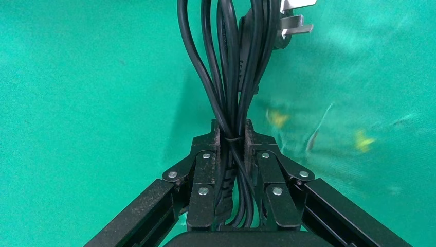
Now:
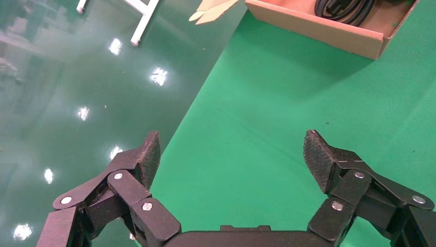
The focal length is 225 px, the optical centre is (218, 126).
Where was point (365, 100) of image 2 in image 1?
[162, 41]
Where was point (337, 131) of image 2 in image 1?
[144, 88]
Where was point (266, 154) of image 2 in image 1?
[82, 135]
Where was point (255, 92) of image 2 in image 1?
[51, 58]
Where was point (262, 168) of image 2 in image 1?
[84, 152]
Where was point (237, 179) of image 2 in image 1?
[63, 173]
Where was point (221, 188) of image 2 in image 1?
[50, 188]
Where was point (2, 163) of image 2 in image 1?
out of view
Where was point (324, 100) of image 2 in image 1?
[123, 50]
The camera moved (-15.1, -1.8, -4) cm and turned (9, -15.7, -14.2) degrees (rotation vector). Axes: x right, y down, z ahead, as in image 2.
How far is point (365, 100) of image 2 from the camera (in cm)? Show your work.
Match in image 1: (162, 41)
Lens distortion: small
Corrected for the turn = (162, 41) rotated by (-9, 15.7, 14.2) degrees = (242, 77)
Disparity in x = 242 - 365 = -123 px
Pixels from centre = 242 - 218 = 24 px
Depth = (focal length · move right - pixels from centre · move ahead) / disparity = (225 · (-15.1) - 24 · (-4)) / (-123) = (-3397.5 - (-96)) / (-123) = -3301.5 / (-123) = 26.8 cm
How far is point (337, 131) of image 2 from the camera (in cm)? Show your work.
Match in image 1: (144, 88)
Lens distortion: small
Corrected for the turn = (144, 88) rotated by (-9, 15.7, 14.2) degrees = (215, 116)
Disparity in x = 215 - 337 = -122 px
Pixels from centre = 215 - 218 = -3 px
Depth = (focal length · move right - pixels from centre · move ahead) / disparity = (225 · (-15.1) - (-3) · (-4)) / (-122) = (-3397.5 - 12) / (-122) = -3409.5 / (-122) = 27.9 cm
